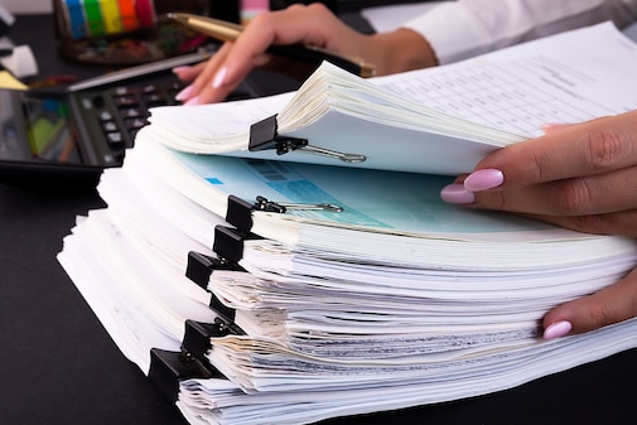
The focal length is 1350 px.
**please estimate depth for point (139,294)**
60.8 cm

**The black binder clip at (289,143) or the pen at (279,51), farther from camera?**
The pen

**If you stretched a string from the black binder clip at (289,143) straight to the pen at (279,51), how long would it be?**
26.9 cm

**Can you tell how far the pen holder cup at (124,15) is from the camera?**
92.5 cm

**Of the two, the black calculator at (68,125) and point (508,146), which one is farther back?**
The black calculator at (68,125)

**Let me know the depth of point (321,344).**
55.4 cm

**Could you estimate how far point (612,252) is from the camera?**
60.1 cm

